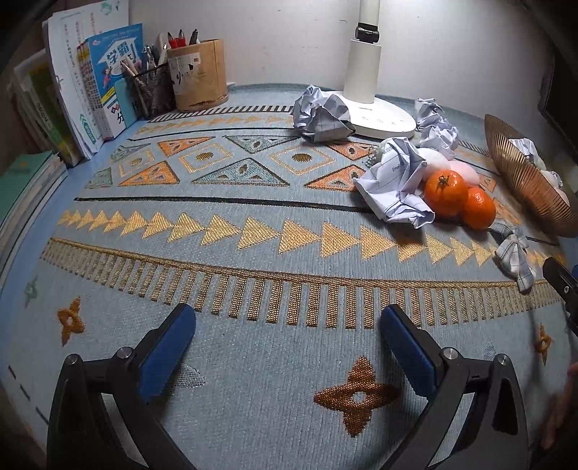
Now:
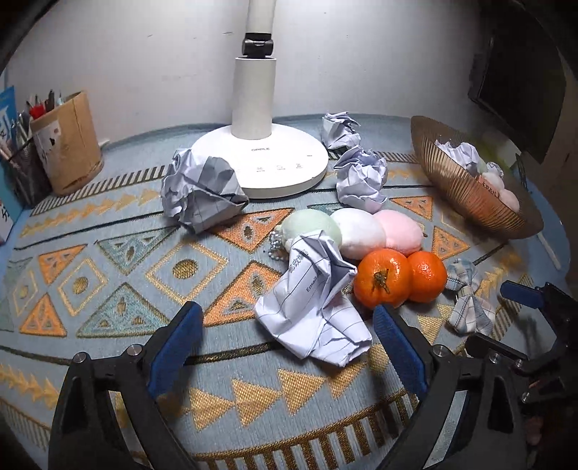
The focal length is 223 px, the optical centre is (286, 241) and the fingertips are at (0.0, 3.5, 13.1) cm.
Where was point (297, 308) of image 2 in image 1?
[384, 179]
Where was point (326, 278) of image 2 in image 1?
[406, 167]
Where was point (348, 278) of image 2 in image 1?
[421, 166]
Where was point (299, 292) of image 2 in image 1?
[387, 168]
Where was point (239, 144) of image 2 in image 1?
[348, 102]
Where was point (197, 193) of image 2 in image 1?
[323, 110]
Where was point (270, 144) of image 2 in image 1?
[373, 107]
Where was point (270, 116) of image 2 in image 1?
[374, 90]
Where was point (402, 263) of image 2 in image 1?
[460, 180]
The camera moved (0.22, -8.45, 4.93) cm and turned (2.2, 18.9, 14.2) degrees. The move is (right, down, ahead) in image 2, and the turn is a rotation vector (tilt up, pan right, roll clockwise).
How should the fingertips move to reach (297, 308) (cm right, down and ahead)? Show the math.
In image 1: (384, 179)
Lens distortion: too large to triangulate
Depth by eye ~ 11.2 cm
Right of the camera = (x - centre x) * depth / focal length = (297 - 286) * 11.2 / 223 = 0.6 cm
Down from the camera = (y - centre y) * depth / focal length = (308 - 241) * 11.2 / 223 = 3.4 cm
Offset = (right, down, depth) - fingertips = (0.6, 3.4, 11.2) - (0.0, 3.5, 13.1) = (0.6, -0.1, -1.9) cm
Between the fingers? yes
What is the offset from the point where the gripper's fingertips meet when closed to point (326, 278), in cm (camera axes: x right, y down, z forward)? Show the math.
In image 1: (406, 167)
Lens distortion: too large to triangulate
Depth by eye ~ 11.8 cm
Right of the camera = (x - centre x) * depth / focal length = (326 - 286) * 11.8 / 223 = 2.1 cm
Down from the camera = (y - centre y) * depth / focal length = (278 - 241) * 11.8 / 223 = 2.0 cm
Offset = (right, down, depth) - fingertips = (2.1, 2.0, 11.8) - (0.0, 3.5, 13.1) = (2.1, -1.5, -1.3) cm
Between the fingers? maybe
